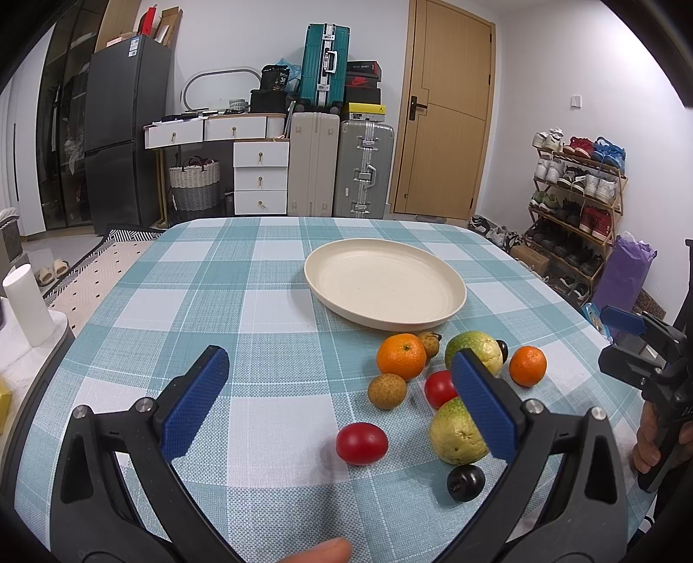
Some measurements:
If I'm looking through this camera, how far away is the brown longan at (386, 390)?
1. 0.32 metres
2. 0.19 metres
2.
In terms of depth, which comes first from the camera: the point at (363, 231) or the point at (529, 180)?
1. the point at (529, 180)
2. the point at (363, 231)
2.
Between the cream plate at (450, 299) and the point at (215, 169), what's closest to the camera?
1. the point at (215, 169)
2. the cream plate at (450, 299)
2.
From where this photo was taken, how far away is the teal checked cloth at (208, 303)?
1. 0.20 metres
2. 0.46 metres
3. 0.70 metres
4. 0.30 metres
4.
Estimate the camera's range to the point at (535, 403).
1. 0.06 metres
2. 0.04 metres
3. 0.03 metres
4. 0.08 metres
1.
The point at (322, 233) farther than the point at (365, 284) by?
1. 0.72 metres
2. 0.44 metres
3. 0.16 metres
4. 0.27 metres
3.
The point at (419, 78) is how far from the camera?
1. 1.79 metres
2. 1.19 metres
1.
